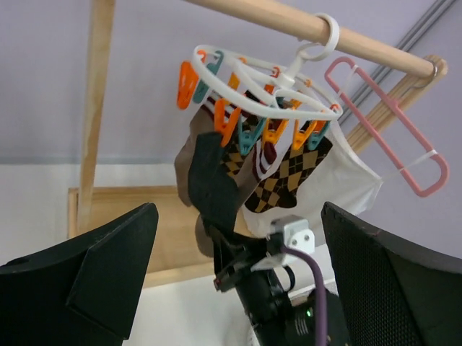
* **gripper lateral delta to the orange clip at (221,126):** Left 1.7 cm.
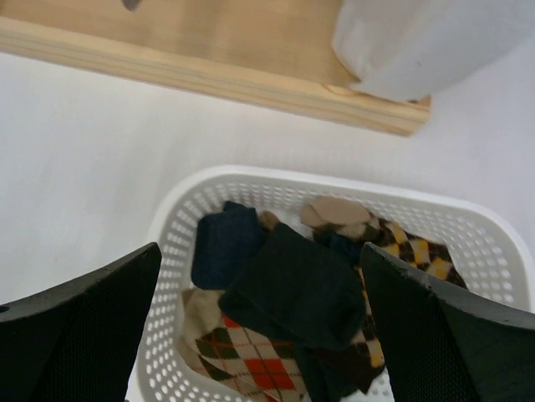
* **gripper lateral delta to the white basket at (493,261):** Right 23.3 cm.
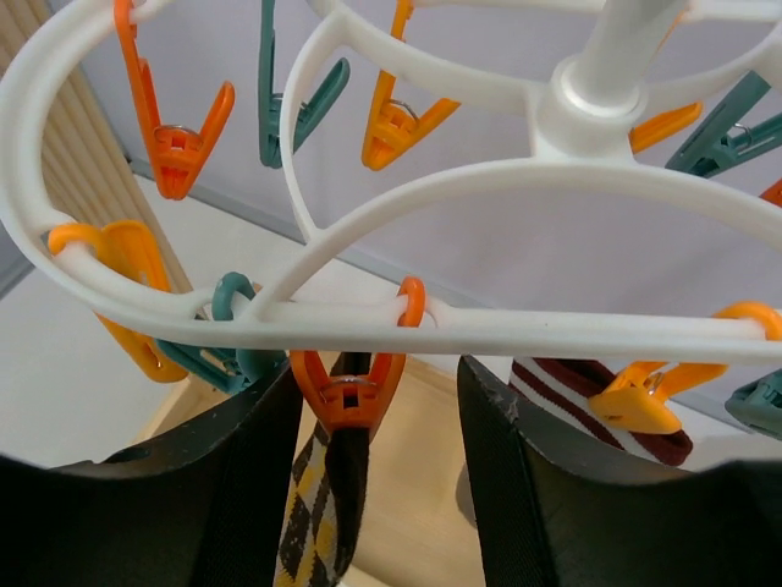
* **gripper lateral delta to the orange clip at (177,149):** Left 7.5 cm.
